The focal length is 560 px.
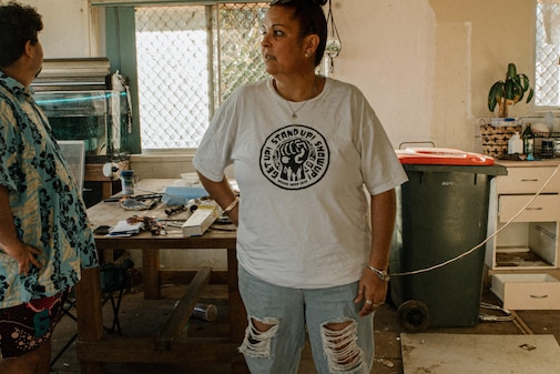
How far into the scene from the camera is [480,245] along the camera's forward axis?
11.2 ft

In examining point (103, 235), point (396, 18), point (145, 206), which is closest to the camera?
point (103, 235)

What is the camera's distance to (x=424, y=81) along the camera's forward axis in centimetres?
474

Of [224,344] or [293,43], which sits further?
[224,344]

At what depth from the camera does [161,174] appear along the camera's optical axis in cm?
493

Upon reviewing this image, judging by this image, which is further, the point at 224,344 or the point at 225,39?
the point at 225,39

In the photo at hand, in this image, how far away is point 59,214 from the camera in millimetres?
2013

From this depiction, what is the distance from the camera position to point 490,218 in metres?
4.23

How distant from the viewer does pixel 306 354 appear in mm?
3271

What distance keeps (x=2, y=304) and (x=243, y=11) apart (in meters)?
3.56

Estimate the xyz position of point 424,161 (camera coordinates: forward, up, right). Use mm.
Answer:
(3489, 160, 891)

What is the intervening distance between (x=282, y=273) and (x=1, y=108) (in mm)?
1067

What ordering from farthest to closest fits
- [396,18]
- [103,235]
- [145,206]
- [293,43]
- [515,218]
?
1. [396,18]
2. [515,218]
3. [145,206]
4. [103,235]
5. [293,43]

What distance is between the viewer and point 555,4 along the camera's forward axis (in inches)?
186

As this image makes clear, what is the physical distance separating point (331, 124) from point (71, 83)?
3.36 m

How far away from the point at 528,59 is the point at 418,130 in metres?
1.08

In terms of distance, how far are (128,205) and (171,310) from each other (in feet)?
3.45

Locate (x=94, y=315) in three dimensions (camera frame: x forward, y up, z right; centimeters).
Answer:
(287, -66, -95)

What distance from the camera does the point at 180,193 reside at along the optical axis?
131 inches

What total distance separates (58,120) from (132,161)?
28.6 inches

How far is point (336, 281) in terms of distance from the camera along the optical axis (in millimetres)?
1709

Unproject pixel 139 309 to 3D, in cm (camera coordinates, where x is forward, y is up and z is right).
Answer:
(398, -86, -100)
